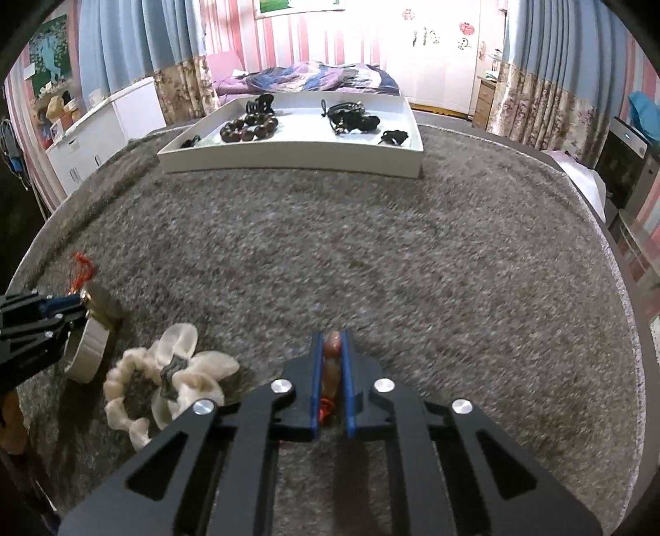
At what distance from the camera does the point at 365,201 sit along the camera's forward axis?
0.22 m

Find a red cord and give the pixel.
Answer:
[326,409]

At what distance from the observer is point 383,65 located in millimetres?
2554

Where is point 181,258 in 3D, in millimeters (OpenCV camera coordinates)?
(-122, -10, 183)

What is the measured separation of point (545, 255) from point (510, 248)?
0.155ft

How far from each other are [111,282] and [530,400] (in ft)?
1.10

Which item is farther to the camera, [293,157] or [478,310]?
[293,157]

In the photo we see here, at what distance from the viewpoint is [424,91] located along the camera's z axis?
2.63 meters

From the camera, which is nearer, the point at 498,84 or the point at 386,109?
the point at 386,109

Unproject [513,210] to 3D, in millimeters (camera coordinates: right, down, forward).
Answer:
(196, -65, 215)

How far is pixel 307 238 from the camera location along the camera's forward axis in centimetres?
19.1

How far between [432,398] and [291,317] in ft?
0.31

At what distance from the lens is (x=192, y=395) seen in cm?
9.6

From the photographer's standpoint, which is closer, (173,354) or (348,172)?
(173,354)

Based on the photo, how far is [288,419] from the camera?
0.203 feet

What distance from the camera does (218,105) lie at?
127.8cm

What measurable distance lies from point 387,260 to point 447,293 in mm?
48

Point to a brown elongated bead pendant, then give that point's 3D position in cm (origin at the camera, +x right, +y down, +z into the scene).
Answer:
[333, 363], at (0.1, 4.2, 11.0)

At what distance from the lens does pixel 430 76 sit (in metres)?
2.44
